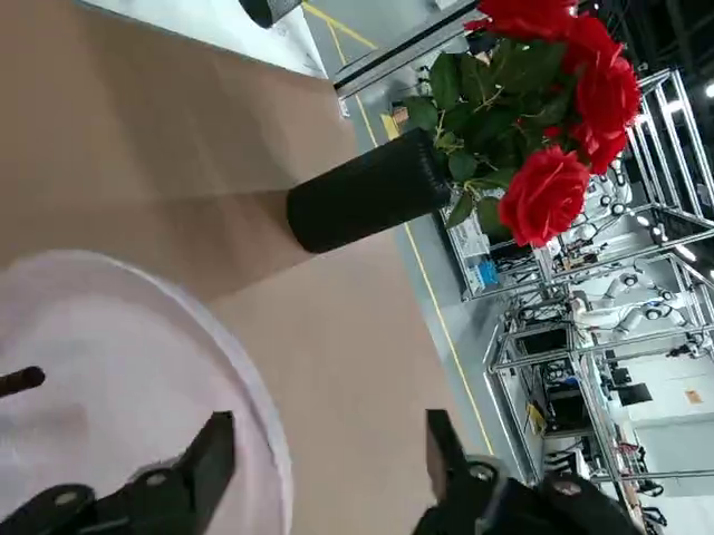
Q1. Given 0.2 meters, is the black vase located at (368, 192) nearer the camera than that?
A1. No.

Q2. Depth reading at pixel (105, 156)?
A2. 0.351 meters.

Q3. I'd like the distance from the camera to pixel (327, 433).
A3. 0.485 meters.

